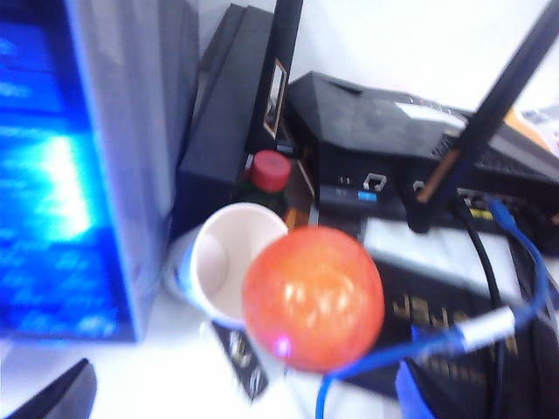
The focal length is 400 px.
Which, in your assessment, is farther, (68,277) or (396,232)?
(396,232)

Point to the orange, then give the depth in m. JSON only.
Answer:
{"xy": [314, 296], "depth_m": 0.186}

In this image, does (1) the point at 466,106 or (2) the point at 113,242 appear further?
(1) the point at 466,106

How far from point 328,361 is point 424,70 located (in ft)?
1.530

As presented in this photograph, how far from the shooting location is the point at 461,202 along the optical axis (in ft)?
1.070

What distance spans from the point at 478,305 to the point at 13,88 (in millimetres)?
294

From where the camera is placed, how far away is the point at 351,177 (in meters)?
0.314

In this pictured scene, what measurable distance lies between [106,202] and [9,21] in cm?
7.2

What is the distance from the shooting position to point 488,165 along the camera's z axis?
1.088ft

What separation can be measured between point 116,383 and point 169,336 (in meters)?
0.040

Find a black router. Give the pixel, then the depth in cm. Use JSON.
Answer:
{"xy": [393, 148], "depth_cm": 30.8}

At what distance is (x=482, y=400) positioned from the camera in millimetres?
255

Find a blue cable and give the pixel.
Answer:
(419,345)

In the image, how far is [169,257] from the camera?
0.957 ft

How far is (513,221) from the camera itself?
331 millimetres

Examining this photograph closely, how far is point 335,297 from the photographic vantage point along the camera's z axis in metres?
0.186

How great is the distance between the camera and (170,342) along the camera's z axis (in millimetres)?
264

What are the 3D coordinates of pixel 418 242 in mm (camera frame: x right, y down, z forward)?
(106, 27, 315)

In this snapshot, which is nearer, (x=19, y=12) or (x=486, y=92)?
(x=19, y=12)

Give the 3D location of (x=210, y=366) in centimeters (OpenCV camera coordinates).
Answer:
(-4.9, 10.3, 26.1)
